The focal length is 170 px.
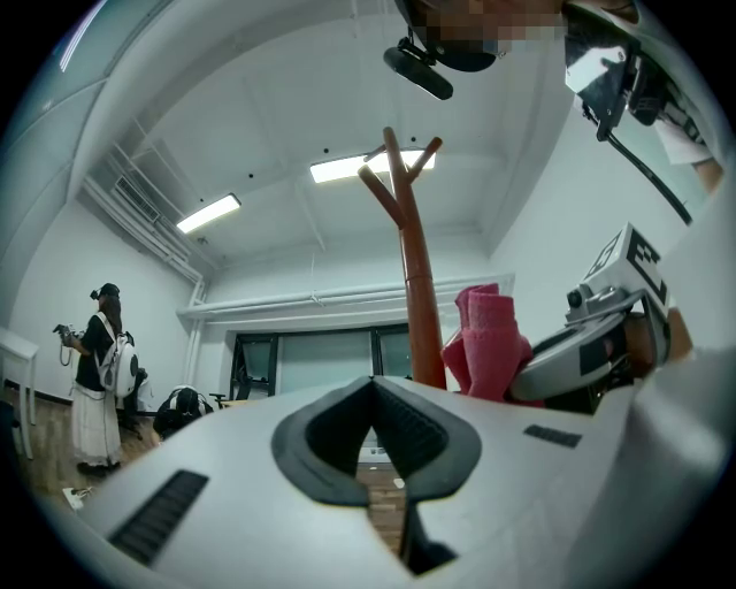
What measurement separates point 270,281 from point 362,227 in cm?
173.1

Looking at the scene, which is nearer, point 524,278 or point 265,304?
point 524,278

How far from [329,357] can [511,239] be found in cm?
300.1

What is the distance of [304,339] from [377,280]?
61.20 inches

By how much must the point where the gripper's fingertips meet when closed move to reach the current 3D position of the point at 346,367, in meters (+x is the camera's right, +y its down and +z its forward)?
(-0.333, 1.028, 2.340)

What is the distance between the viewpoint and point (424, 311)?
155mm

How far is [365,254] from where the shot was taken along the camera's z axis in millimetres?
2545

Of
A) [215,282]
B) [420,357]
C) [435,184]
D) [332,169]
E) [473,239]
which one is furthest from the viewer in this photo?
[215,282]

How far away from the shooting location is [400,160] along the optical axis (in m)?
0.252

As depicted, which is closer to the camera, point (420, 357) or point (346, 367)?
point (420, 357)

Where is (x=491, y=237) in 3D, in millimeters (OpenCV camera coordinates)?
(1823, -849, 2199)

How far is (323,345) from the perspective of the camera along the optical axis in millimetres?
2629

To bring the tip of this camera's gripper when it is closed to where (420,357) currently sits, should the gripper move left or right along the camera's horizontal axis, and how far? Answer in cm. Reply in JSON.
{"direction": "right", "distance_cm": 3.9}

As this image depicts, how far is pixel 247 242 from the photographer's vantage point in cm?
261.9

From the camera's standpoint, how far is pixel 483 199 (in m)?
2.059

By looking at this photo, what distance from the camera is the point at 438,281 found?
198.1cm

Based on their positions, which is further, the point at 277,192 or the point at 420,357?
the point at 277,192

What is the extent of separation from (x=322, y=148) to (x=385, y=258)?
160.5 centimetres

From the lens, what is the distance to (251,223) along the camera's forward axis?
2304 mm

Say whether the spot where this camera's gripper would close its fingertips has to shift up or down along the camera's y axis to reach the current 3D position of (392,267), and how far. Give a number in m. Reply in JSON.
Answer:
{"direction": "up", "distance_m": 0.433}

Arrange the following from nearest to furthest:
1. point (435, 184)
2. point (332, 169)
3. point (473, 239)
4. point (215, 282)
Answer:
1. point (332, 169)
2. point (435, 184)
3. point (473, 239)
4. point (215, 282)

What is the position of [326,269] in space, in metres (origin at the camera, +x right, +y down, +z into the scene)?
(-0.641, -0.375, 2.553)

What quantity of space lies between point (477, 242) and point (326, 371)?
3057 mm

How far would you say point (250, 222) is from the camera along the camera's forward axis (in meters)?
2.285

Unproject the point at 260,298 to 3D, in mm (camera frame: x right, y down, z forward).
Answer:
(-1575, 56, 2294)

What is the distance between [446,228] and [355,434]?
2.991m

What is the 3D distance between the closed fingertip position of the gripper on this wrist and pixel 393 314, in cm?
217.9
